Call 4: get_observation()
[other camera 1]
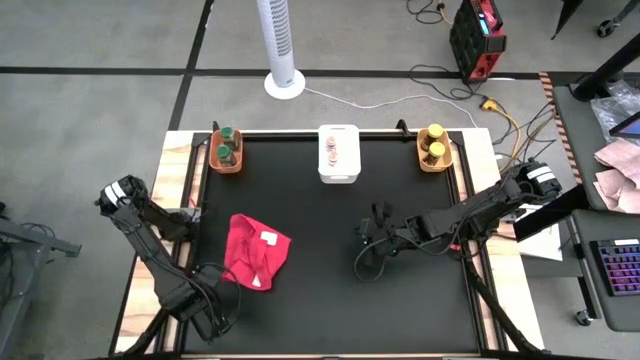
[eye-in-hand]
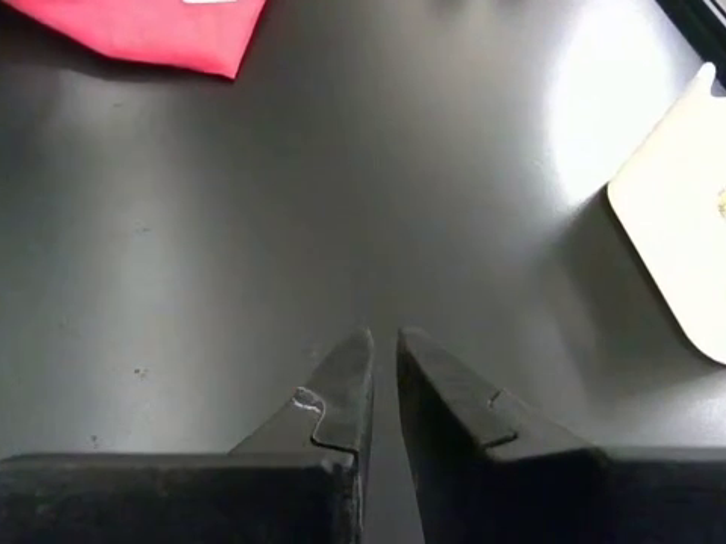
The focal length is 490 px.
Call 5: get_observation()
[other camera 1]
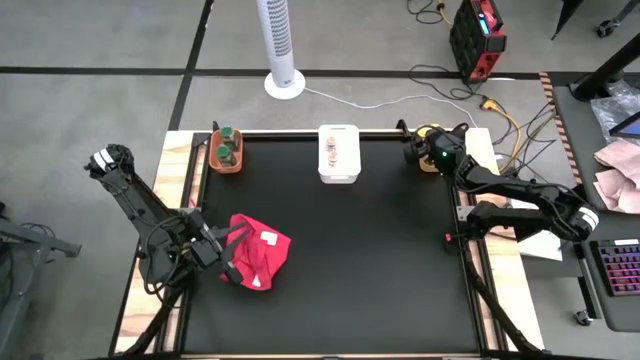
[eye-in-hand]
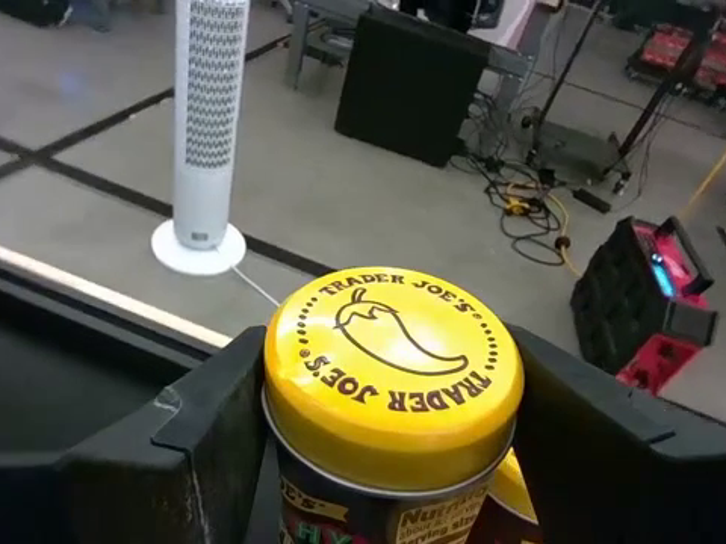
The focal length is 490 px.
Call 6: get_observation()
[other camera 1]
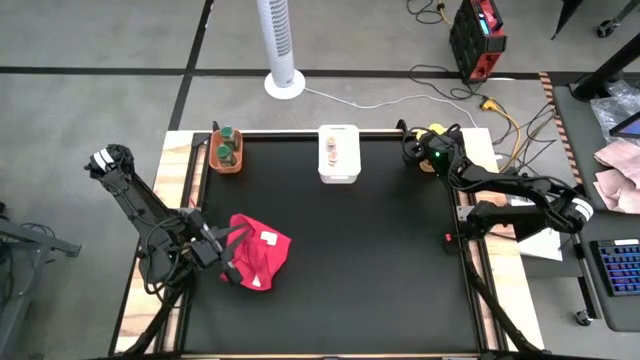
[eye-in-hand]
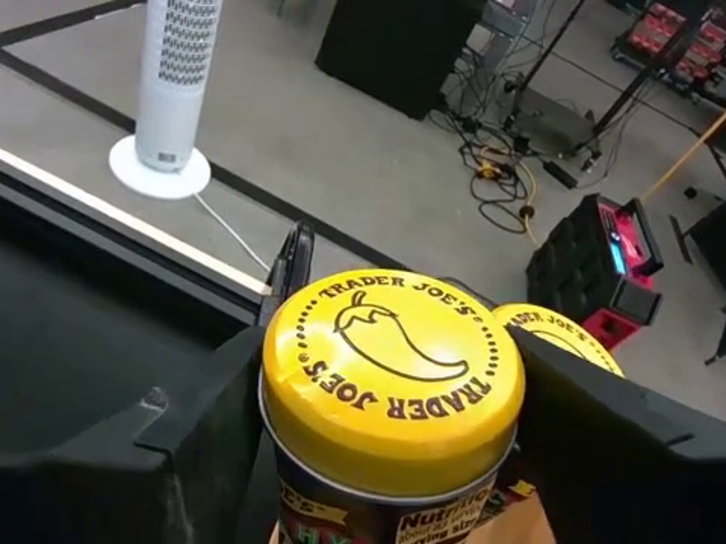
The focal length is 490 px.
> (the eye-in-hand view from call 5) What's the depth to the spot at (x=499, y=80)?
About 2460 mm from the camera.
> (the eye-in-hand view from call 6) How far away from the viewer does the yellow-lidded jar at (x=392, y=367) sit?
82 mm, roughly.
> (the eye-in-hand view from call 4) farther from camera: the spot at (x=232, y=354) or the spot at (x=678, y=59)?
The farther one is the spot at (x=678, y=59).
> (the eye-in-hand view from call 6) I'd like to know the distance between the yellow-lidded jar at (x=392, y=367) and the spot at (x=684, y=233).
Just about 3221 mm.
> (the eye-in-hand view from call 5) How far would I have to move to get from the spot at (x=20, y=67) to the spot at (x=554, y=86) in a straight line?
About 2808 mm.
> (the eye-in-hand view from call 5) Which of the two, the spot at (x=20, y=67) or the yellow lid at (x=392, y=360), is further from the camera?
The spot at (x=20, y=67) is more distant.
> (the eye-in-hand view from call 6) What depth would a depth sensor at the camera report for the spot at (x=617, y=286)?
That's 1356 mm.
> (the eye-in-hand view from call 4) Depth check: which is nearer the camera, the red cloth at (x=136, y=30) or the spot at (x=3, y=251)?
The spot at (x=3, y=251) is the nearer one.
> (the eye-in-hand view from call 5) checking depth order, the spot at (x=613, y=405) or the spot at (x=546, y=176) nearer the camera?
The nearer one is the spot at (x=613, y=405).
